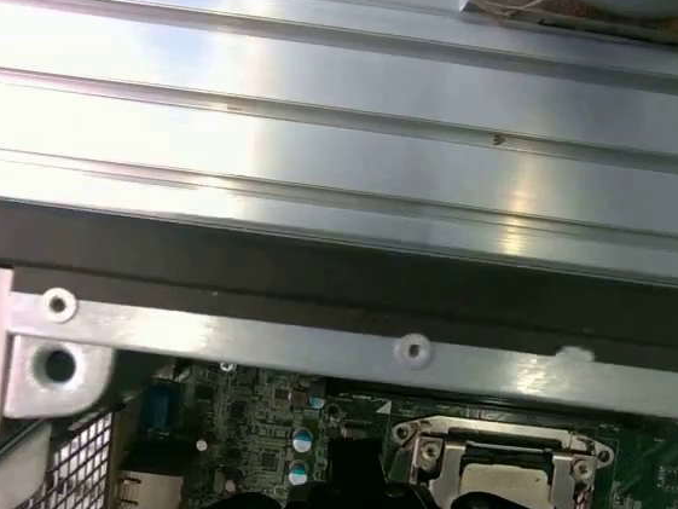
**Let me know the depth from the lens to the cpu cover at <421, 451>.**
From the viewpoint of this photo, the cpu cover at <421, 451> is 8.4 inches away.

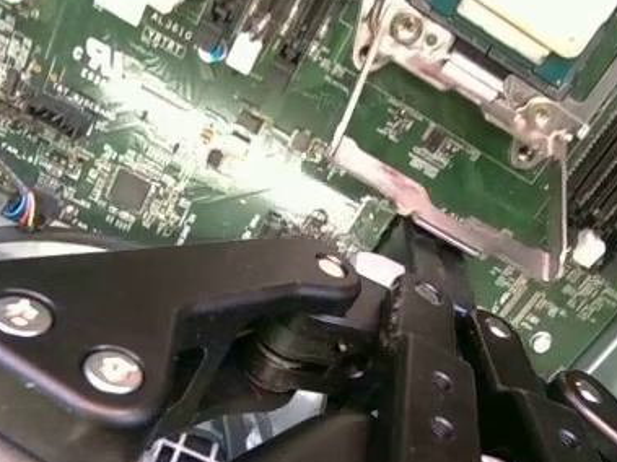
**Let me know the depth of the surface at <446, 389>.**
From the viewpoint of this photo, the surface at <446, 389> is 3.5 inches away.

